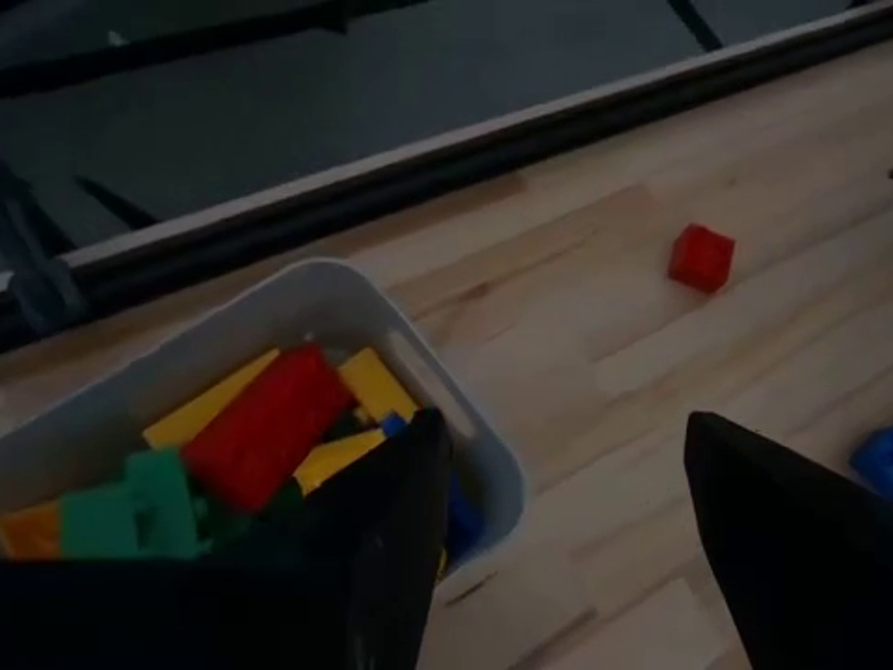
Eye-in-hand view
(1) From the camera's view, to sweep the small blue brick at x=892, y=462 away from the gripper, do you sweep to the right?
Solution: Yes
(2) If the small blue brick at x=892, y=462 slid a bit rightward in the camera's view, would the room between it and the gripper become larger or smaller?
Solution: Larger
